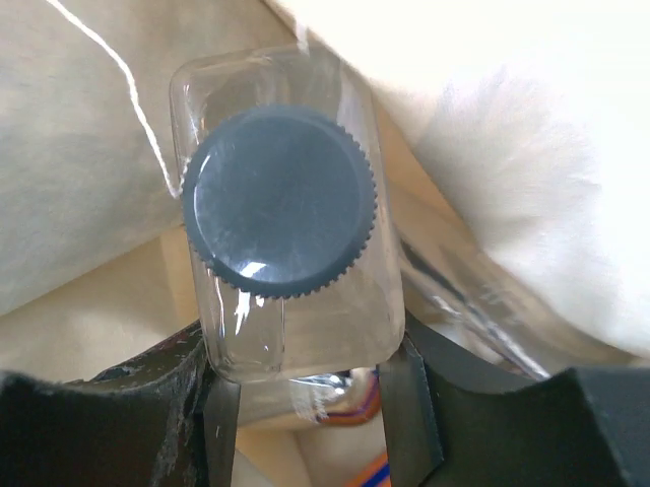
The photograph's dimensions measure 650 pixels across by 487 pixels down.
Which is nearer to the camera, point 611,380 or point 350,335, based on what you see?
point 611,380

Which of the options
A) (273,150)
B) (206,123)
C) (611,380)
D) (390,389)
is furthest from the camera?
(390,389)

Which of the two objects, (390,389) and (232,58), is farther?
(390,389)

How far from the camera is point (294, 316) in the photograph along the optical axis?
8.9 centimetres

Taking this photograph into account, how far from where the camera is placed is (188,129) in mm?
88

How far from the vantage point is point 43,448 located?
37mm

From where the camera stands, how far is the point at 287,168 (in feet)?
0.22

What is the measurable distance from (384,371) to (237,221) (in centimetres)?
7.2

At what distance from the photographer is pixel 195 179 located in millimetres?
67

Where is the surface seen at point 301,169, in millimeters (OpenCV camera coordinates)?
(-4, -13, 68)

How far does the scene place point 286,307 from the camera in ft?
0.29

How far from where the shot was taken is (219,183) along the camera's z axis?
0.07 m

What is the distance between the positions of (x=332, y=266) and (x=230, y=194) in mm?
22

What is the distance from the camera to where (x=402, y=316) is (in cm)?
9.8

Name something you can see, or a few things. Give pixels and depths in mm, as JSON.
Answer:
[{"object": "dark ribbed cap", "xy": [279, 203], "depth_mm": 68}]

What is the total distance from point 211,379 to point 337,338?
0.03 m

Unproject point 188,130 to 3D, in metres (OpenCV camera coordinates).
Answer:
(-0.030, -0.026, 0.088)

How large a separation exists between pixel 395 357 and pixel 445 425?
1.42 inches
